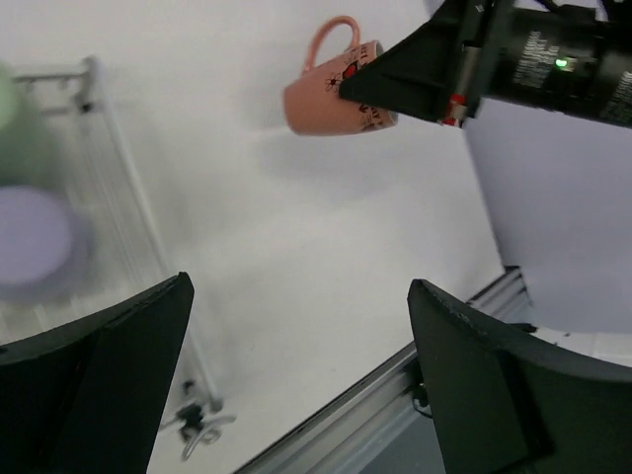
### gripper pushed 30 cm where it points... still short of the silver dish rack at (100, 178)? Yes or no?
no

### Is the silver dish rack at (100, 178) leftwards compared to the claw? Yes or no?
yes

